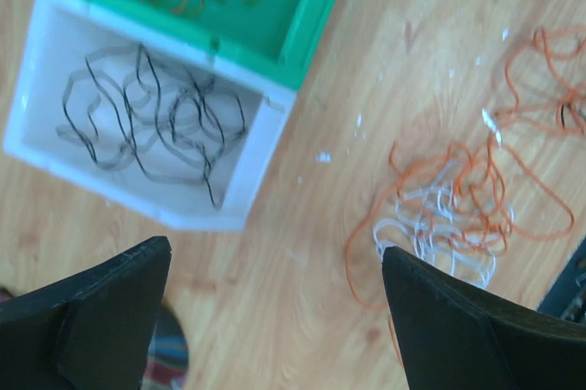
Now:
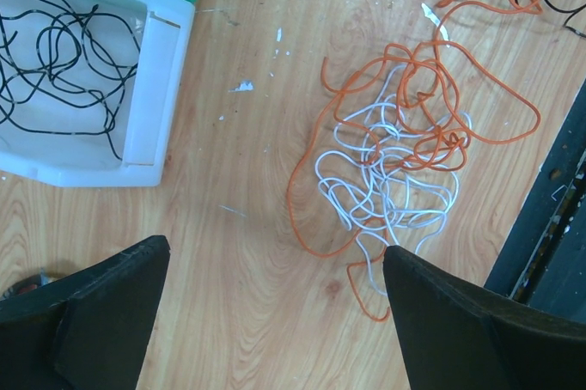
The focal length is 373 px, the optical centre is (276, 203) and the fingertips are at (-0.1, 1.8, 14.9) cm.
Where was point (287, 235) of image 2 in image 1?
[340, 284]
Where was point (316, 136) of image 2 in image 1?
[379, 206]
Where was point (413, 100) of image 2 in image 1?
[465, 189]
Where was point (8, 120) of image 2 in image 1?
[136, 165]
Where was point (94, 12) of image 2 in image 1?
[213, 86]
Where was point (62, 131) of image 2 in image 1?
[172, 175]
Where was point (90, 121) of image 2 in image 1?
[193, 170]
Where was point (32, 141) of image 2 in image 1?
[146, 180]
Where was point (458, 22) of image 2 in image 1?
[510, 130]
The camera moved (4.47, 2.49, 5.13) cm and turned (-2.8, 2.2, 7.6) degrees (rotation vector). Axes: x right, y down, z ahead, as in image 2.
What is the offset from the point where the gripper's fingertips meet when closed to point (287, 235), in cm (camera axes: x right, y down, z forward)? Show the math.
In image 1: (340, 284)
Lens distortion: small
Corrected for the turn = (340, 284) rotated by (2.8, -2.2, -7.6) degrees = (334, 257)
Shift in x = 334 - 287 = 47 px
Pixels from centre = 334 - 276 = 58 px
Depth = (focal length * move right - pixels from centre * move ahead) / shift = (373 * 4.47 - 58 * 5.13) / 47 = (1667.31 - 297.54) / 47 = 1369.77 / 47 = 29.1 cm
Right of the camera = (x - centre x) * depth / focal length = (287 - 276) * 29.1 / 373 = 0.9 cm
Down from the camera = (y - centre y) * depth / focal length = (235 - 203) * 29.1 / 373 = 2.5 cm
Offset = (right, down, depth) - fingertips = (0.9, 2.5, 29.1) - (-0.1, 1.8, 14.9) = (1.0, 0.7, 14.2) cm
Between the fingers? no
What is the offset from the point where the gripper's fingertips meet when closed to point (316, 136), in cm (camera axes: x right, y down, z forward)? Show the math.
In image 1: (379, 206)
Lens distortion: small
Corrected for the turn = (379, 206) rotated by (2.8, -2.2, -7.6) degrees = (362, 175)
Shift in x = 362 - 316 = 46 px
Pixels from centre = 362 - 276 = 86 px
Depth = (focal length * move right - pixels from centre * move ahead) / shift = (373 * 4.47 - 86 * 5.13) / 46 = (1667.31 - 441.18) / 46 = 1226.13 / 46 = 26.7 cm
Right of the camera = (x - centre x) * depth / focal length = (316 - 276) * 26.7 / 373 = 2.9 cm
Down from the camera = (y - centre y) * depth / focal length = (136 - 203) * 26.7 / 373 = -4.8 cm
Offset = (right, down, depth) - fingertips = (2.9, -4.8, 26.7) - (-0.1, 1.8, 14.9) = (3.0, -6.6, 11.8) cm
Between the fingers? no
